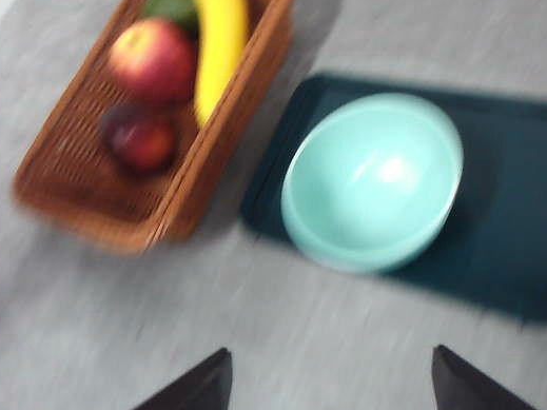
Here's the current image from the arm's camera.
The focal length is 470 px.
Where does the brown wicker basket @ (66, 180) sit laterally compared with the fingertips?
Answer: 25.6cm left to line up with the brown wicker basket @ (66, 180).
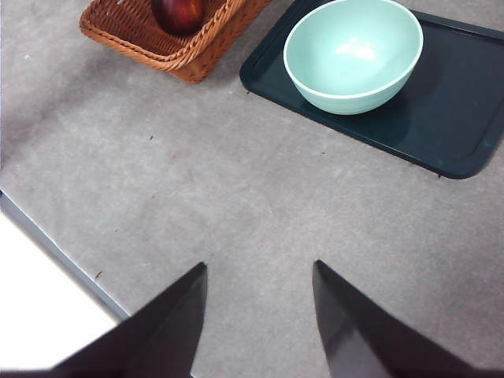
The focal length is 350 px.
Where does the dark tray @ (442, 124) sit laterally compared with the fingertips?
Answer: 16.6cm right to line up with the dark tray @ (442, 124).
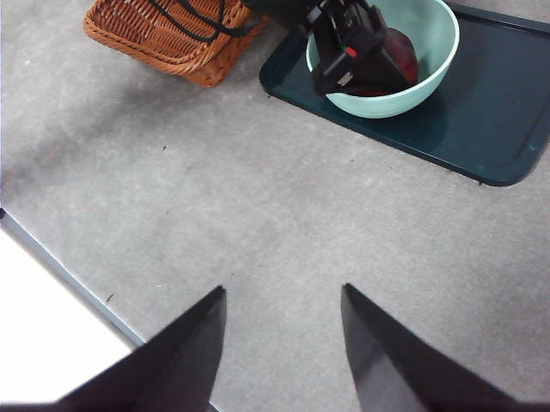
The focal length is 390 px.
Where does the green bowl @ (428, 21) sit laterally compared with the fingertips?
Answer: 12.3cm right to line up with the green bowl @ (428, 21).
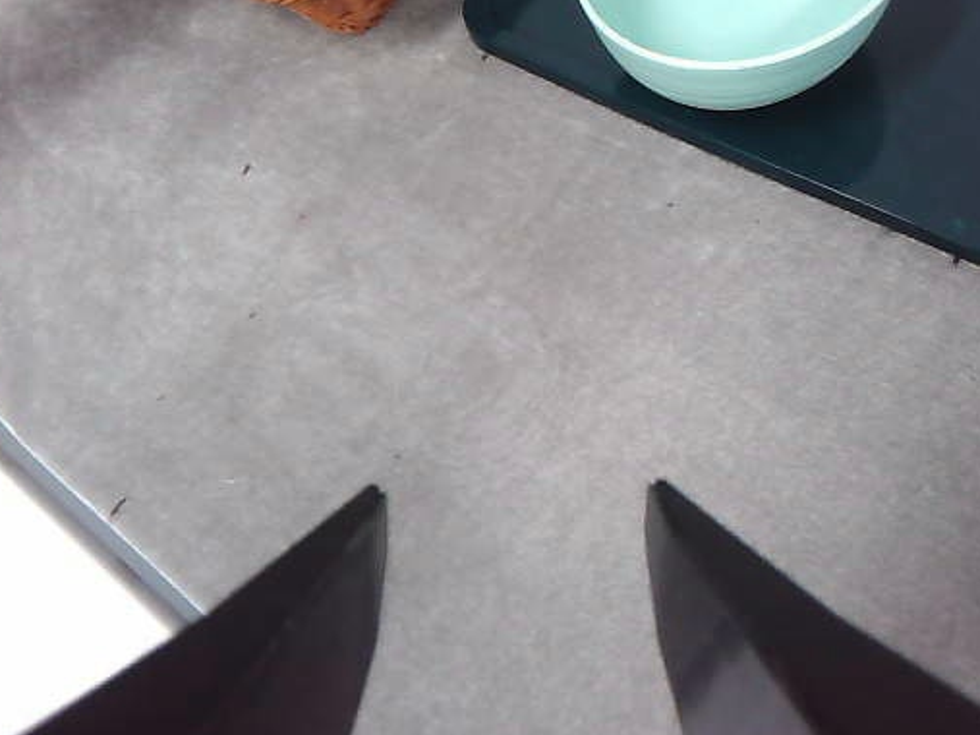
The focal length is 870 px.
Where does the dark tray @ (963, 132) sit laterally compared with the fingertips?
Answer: 16.5cm right to line up with the dark tray @ (963, 132).
